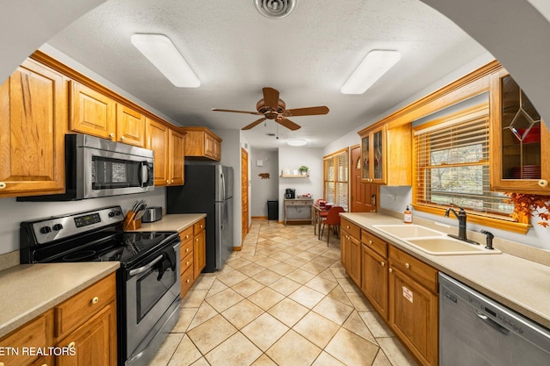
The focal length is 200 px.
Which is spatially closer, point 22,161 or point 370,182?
point 22,161

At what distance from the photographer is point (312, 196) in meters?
6.38

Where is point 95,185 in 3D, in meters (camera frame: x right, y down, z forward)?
(-1.34, 0.02, 1.49)

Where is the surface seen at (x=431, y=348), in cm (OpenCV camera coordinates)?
(105, 111, 132)

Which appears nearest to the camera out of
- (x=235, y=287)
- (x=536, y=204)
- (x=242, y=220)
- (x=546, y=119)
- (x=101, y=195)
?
(x=546, y=119)

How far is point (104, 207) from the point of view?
2.02m

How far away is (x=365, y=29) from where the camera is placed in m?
1.33

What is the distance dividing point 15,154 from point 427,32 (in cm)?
265

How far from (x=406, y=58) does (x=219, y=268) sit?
3416 mm

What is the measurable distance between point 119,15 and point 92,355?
6.77 ft

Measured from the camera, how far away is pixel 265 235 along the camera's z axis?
5.02m

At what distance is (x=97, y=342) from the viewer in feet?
3.98

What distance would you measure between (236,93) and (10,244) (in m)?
2.18

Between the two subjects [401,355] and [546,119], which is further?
[401,355]

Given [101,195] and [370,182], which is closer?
[101,195]

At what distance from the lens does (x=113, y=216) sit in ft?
6.77

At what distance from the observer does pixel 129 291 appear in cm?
140

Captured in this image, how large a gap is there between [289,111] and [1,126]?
2.03m

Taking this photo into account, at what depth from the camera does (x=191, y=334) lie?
1.86 m

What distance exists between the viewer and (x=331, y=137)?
15.7 feet

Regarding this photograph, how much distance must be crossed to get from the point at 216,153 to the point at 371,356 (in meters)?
3.47

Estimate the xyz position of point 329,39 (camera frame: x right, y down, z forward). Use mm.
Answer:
(405, -1054, 1425)

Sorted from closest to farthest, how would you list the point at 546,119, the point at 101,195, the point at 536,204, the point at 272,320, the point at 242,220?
the point at 546,119 → the point at 536,204 → the point at 101,195 → the point at 272,320 → the point at 242,220
